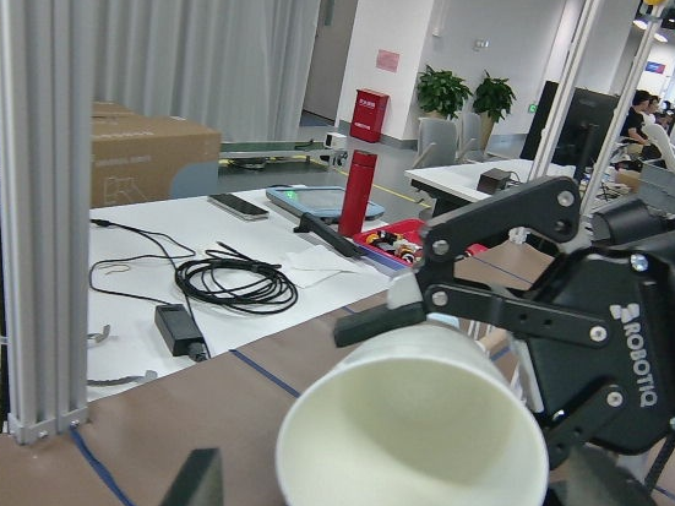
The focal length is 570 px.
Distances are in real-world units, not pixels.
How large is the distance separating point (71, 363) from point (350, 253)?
0.84 m

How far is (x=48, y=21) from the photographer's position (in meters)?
0.42

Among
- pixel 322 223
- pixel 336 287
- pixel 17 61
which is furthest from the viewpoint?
pixel 322 223

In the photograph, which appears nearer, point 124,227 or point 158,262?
point 158,262

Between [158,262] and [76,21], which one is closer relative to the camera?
[76,21]

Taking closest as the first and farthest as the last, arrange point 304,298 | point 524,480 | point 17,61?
point 524,480, point 17,61, point 304,298

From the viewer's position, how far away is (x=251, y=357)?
0.76 metres

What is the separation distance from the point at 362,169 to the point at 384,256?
0.784 ft

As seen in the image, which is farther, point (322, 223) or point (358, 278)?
point (322, 223)

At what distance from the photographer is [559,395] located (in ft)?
0.71

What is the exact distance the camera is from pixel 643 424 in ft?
0.70

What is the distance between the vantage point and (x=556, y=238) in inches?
8.65

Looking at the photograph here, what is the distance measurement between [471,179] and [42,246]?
2.08 m

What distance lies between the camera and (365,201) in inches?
57.14

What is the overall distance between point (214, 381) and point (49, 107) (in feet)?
1.25

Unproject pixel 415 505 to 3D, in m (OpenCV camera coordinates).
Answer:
(0.027, 0.088, 0.197)

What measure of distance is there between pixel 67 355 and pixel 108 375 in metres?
0.27

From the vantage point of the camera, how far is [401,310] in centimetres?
22.3

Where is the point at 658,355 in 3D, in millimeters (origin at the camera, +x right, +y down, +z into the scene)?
(121, 39, 209)

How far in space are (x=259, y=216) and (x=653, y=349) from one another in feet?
4.24

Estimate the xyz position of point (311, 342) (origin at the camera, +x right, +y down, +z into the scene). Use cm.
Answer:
(-3.7, 13.0, 82.8)

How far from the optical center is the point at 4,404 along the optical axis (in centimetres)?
54.7

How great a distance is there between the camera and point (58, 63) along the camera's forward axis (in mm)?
434
